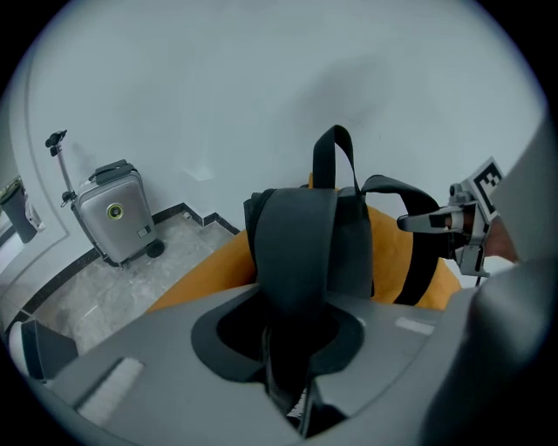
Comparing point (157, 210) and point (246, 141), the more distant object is point (157, 210).
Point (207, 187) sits 88 cm from the camera.
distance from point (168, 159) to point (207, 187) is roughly 34 cm
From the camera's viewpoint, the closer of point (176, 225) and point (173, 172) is point (173, 172).
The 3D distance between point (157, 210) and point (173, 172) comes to 32 cm.
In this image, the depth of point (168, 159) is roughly 68 cm.
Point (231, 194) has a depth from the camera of 85 cm.
